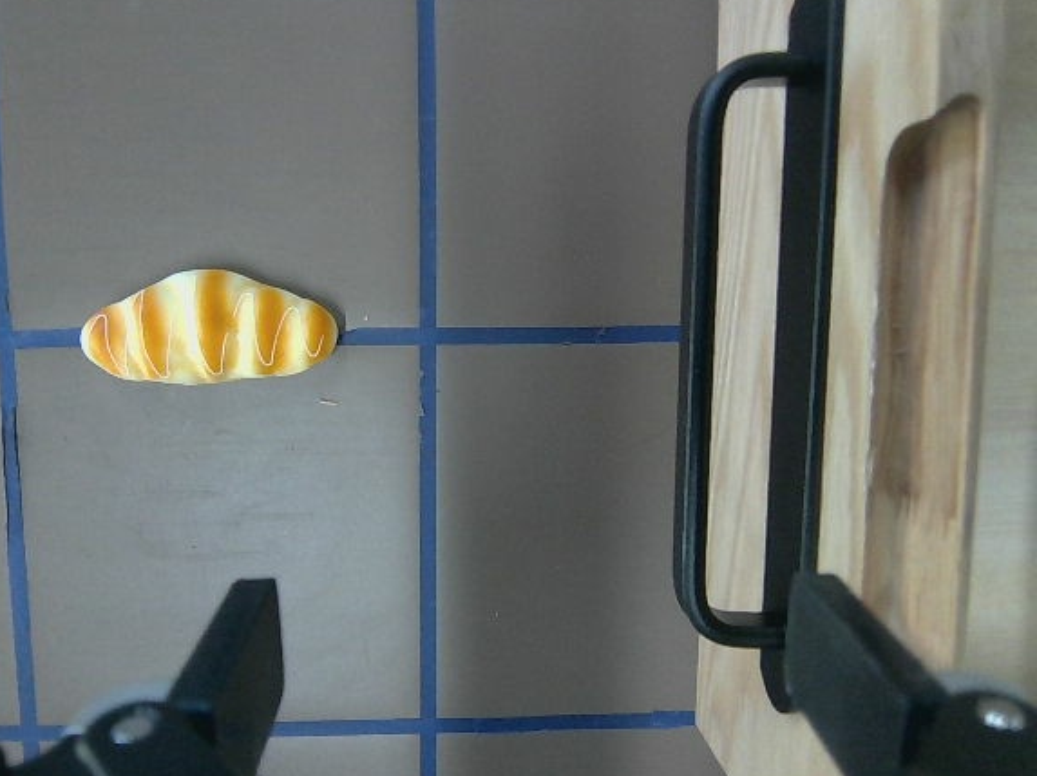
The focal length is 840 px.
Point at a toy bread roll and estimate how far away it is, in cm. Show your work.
Location: (207, 331)
Opposite edges: (82, 327), (339, 327)
Size in the image = 339 - 82 = 257 px
True size ≈ 14.5 cm
Distance = focal length · true size / size in the image = 840 · 14.5 / 257 = 47.4 cm
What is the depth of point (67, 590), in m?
0.499
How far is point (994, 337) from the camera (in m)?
0.192
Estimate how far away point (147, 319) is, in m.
0.476
